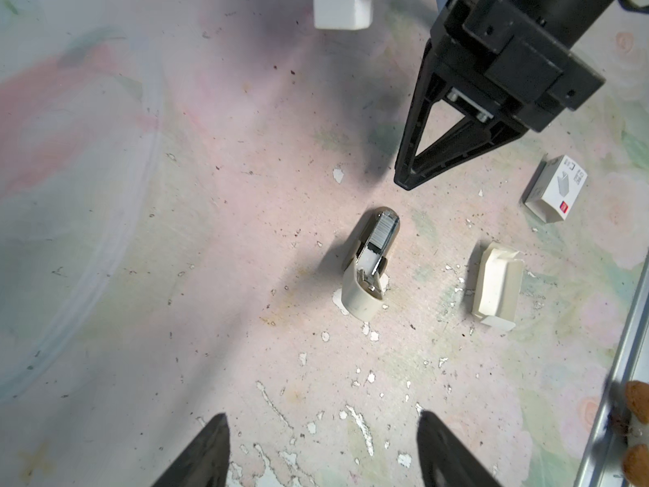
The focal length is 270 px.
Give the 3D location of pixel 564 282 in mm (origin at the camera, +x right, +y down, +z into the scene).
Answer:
(229, 35, 262)

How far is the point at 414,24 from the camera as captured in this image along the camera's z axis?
0.292 meters

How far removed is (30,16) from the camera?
0.230 meters

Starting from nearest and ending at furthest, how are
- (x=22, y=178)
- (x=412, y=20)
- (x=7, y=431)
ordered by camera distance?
(x=7, y=431) < (x=22, y=178) < (x=412, y=20)

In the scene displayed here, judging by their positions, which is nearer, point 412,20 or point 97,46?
point 97,46

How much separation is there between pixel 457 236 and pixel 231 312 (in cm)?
20.5

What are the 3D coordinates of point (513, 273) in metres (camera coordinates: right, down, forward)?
(0.164, 0.026, 0.240)

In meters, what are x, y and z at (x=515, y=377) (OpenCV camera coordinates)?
(0.168, 0.110, 0.235)

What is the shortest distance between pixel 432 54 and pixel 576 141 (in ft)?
0.828

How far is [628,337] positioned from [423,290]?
0.214 meters

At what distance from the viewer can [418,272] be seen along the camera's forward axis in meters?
0.239

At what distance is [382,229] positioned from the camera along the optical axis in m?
0.224

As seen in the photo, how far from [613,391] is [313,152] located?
0.342 meters

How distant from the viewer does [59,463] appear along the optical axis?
17.1 cm

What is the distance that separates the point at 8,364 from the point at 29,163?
13.4 cm

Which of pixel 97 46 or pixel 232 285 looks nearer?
pixel 232 285

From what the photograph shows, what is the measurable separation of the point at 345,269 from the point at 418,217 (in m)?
0.085

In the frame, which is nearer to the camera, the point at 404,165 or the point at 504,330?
the point at 404,165

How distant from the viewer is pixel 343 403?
0.207 m

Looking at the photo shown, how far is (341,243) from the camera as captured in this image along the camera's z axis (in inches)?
9.18

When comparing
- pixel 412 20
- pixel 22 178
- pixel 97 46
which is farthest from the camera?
pixel 412 20

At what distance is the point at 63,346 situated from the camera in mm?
186

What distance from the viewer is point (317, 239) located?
230 mm
